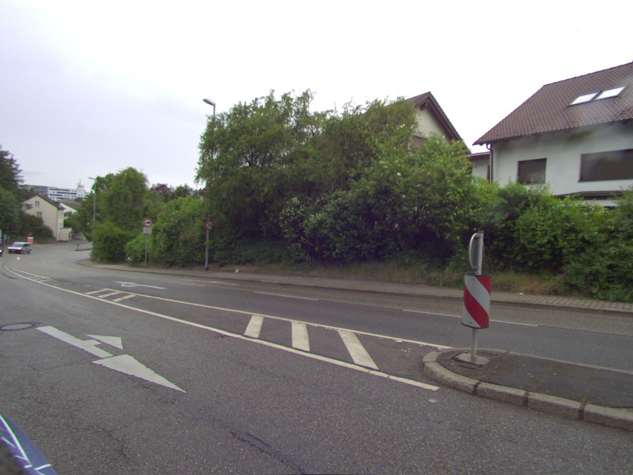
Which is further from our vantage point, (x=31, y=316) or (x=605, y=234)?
(x=605, y=234)

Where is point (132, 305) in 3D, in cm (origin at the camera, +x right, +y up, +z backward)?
(-451, -162, -977)

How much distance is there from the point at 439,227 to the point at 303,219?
7559 mm

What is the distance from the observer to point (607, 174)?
1879cm

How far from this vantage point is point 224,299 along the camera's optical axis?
11.0 m

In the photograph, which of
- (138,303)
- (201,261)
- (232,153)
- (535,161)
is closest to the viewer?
(138,303)

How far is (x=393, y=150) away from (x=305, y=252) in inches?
250

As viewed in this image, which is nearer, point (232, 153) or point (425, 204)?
point (425, 204)

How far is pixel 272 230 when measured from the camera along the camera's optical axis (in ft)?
68.0

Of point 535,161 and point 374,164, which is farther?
point 535,161

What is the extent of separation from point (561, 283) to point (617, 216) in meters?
2.52

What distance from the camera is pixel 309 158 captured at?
1784 cm

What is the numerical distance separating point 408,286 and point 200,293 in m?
7.15

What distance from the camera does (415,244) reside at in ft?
53.3

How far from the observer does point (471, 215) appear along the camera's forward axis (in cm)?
1415

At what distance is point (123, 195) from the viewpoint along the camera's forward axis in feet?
148

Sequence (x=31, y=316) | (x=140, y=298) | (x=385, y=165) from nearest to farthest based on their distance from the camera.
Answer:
(x=31, y=316) < (x=140, y=298) < (x=385, y=165)

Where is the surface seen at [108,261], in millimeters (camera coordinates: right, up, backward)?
(-22122, -2493, -42333)

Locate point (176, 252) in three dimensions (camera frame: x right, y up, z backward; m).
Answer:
(-9.81, -1.04, -27.79)

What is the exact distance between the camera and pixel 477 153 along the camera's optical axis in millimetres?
26245

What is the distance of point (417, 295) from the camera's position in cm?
1270

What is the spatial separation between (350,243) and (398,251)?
218 cm

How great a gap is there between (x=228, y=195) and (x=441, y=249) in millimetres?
10950
